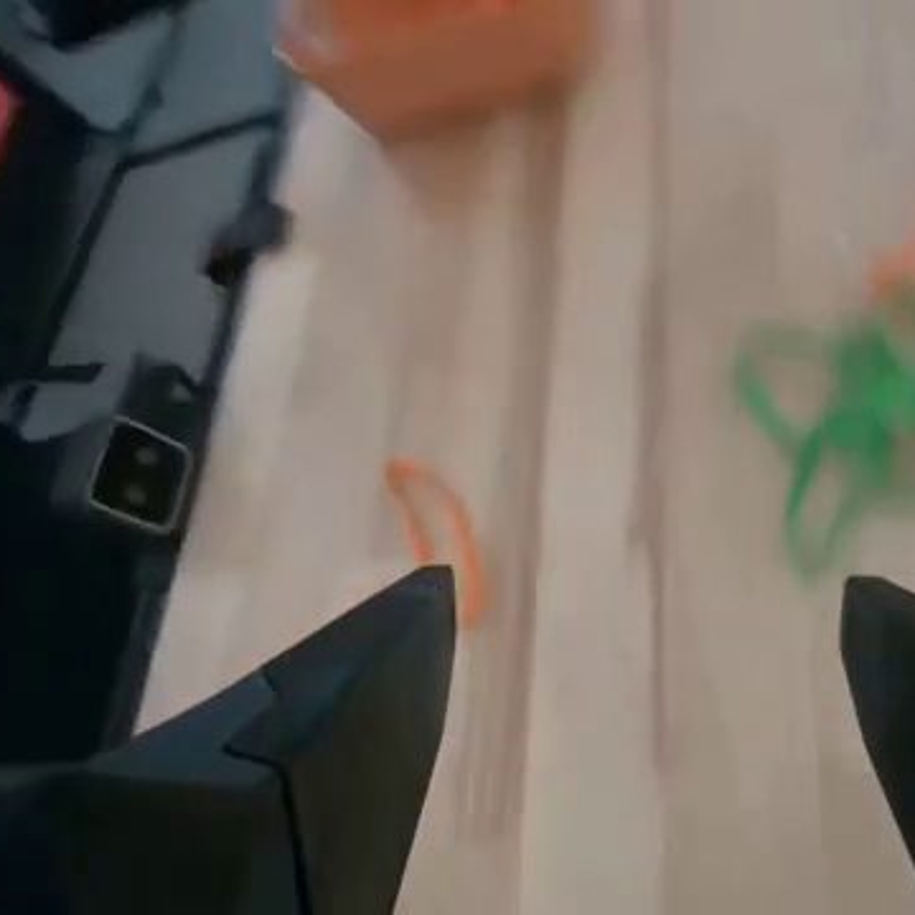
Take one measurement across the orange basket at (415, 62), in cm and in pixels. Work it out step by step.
Physical size ≈ 13.8 cm
Edges: (293, 68), (580, 68)
Size in the image = 580 - 293 = 287 px
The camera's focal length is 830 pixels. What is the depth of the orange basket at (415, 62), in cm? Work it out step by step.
Distance = focal length · physical size / size in the image = 830 · 13.8 / 287 = 39.9 cm
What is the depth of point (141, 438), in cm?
36.3
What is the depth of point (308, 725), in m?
0.064
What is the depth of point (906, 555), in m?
0.251
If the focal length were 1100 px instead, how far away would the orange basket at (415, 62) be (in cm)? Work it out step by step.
Distance = focal length · physical size / size in the image = 1100 · 13.8 / 287 = 52.9 cm
